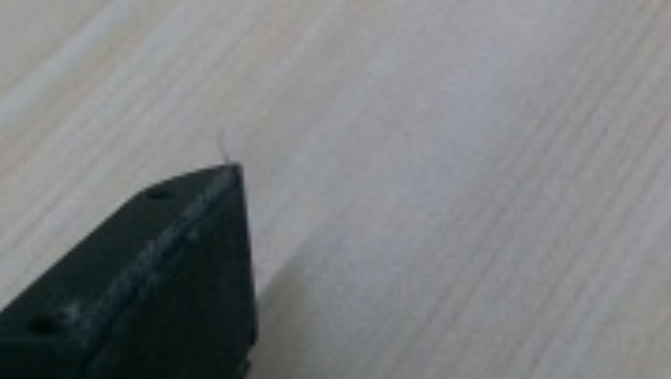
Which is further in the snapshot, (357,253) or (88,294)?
(357,253)

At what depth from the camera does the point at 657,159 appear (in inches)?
4.26

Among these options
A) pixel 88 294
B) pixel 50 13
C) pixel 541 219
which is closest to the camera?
pixel 88 294

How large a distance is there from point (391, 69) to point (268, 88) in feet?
0.06

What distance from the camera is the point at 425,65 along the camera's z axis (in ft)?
0.40

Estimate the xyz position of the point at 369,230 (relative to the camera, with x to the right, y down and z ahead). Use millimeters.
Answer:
(5, 6, 112)

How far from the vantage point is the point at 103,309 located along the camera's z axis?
0.224 ft

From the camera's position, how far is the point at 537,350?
100 mm

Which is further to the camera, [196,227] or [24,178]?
[24,178]

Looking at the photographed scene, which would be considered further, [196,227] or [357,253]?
[357,253]

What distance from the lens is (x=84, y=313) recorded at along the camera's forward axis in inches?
2.63

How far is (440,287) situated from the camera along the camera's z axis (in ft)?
0.35

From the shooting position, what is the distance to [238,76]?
12.7 cm

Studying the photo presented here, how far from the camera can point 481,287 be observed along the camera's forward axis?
105mm

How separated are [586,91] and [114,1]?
0.08 metres

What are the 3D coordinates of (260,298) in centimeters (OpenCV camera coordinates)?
(-0.9, 1.4, 11.1)

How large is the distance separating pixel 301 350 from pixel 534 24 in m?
0.06

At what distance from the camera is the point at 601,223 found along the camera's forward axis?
106 millimetres

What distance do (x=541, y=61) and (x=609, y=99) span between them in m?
0.01

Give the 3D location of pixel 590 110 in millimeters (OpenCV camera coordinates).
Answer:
(37, -11, 113)

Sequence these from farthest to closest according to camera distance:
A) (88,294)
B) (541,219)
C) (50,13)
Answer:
1. (50,13)
2. (541,219)
3. (88,294)

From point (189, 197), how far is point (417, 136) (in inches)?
1.65
